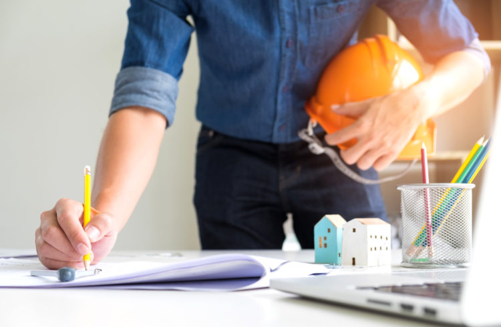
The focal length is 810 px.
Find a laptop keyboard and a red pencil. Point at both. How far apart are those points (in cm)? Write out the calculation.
Laptop keyboard: pixel (425, 289), depth ≈ 70.9 cm
Red pencil: pixel (426, 198), depth ≈ 99.6 cm
Gap in the image plane ≈ 9.2 cm
Depth gap = 99.6 - 70.9 = 28.7 cm
Distance = sqrt(gap in the image plane^2 + depth gap^2) = sqrt(9.2^2 + 28.7^2) = 30.1 cm
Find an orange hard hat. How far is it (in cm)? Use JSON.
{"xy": [367, 83], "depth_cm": 147.5}
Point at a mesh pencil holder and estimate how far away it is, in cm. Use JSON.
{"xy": [436, 224], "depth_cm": 99.6}
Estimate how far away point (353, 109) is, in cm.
144.6
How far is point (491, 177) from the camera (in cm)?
61.3
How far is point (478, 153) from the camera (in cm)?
101.4
